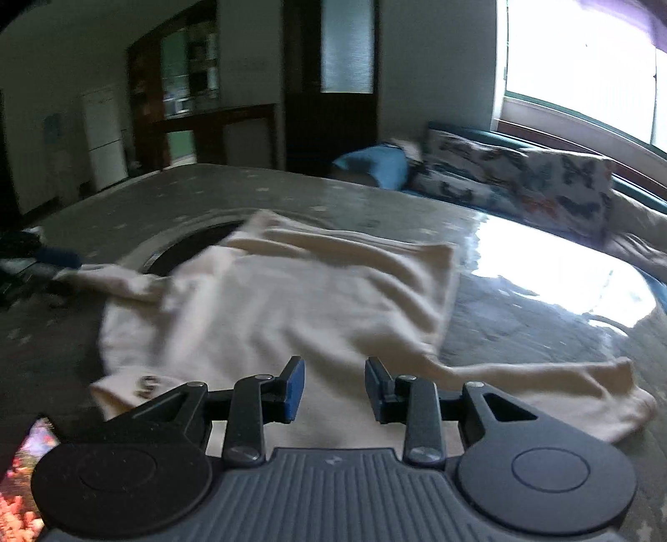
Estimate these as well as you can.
Of the white fridge at (104, 134) and pixel (276, 384), the more remote from the camera is the white fridge at (104, 134).
The z-distance from the camera to the sweatshirt at (292, 304) is twenty-nine centimetres.
From the lens, pixel (297, 105) is about two hundred thirty centimetres away.
Of pixel (461, 352) and pixel (195, 463), the one nearer the lens is pixel (195, 463).
Relative to the camera, pixel (291, 85) is deeper than pixel (595, 364) by one hundred ninety-six centimetres.
